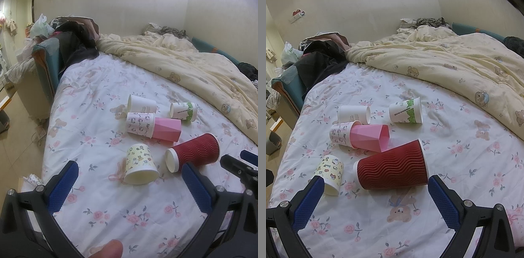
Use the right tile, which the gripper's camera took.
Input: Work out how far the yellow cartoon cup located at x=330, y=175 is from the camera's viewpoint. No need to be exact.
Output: 24 cm
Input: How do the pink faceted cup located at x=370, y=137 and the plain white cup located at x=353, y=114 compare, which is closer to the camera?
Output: the pink faceted cup
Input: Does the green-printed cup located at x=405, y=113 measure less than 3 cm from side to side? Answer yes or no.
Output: no
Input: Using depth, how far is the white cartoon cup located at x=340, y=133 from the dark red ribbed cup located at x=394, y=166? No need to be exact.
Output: 17 cm
